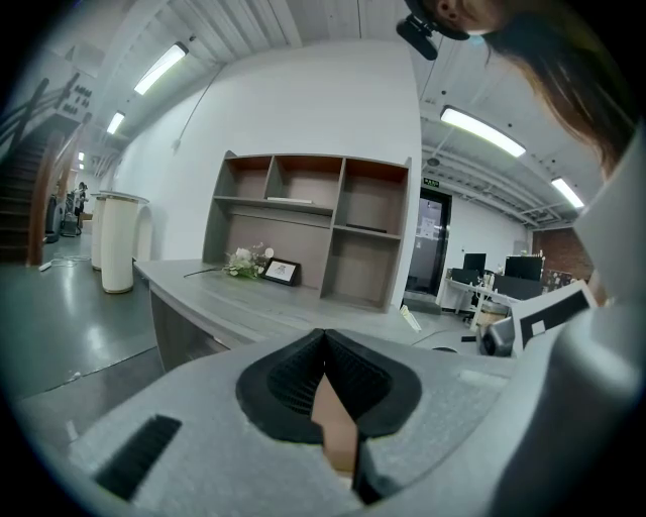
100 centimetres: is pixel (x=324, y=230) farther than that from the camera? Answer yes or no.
no

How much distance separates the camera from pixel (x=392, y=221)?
approx. 63.1 centimetres

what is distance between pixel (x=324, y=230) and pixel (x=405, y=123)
approx. 74.0 centimetres

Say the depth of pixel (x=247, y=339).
approx. 25.0 centimetres

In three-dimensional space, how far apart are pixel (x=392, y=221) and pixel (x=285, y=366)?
approx. 68.4 centimetres

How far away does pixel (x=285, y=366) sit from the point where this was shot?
approx. 6.3 centimetres

